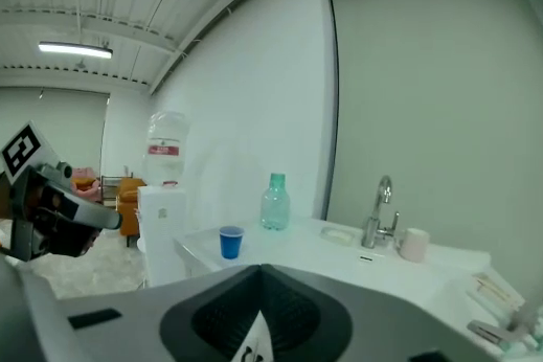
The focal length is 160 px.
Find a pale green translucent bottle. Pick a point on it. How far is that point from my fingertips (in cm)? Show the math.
Where the fingertips would meet: pixel (248, 259), depth: about 10.7 cm
Pale green translucent bottle: pixel (276, 205), depth: about 63.9 cm
Ahead = object depth - fingertip depth = 63.9 - 10.7 = 53.2 cm
Right of the fingertips: about 8.2 cm
Down from the fingertips: about 3.1 cm
Distance = sqrt(ahead^2 + right^2 + down^2) = sqrt(53.2^2 + 8.2^2 + 3.1^2) = 53.9 cm
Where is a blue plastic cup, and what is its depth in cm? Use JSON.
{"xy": [229, 233], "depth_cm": 40.6}
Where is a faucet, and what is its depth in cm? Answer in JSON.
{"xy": [374, 231], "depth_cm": 45.7}
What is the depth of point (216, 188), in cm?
120.2
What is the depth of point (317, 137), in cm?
66.5
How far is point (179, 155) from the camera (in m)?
0.96
